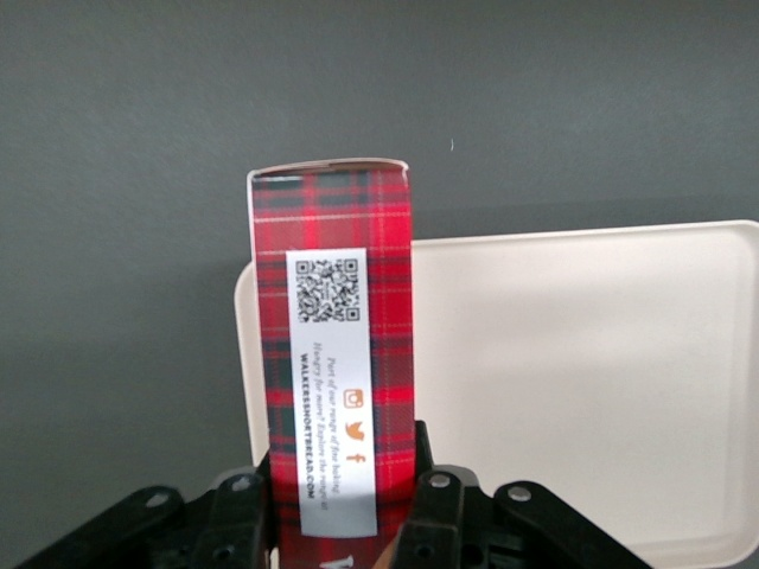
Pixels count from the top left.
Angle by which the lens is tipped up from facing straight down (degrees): 8°
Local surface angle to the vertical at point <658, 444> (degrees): 89°
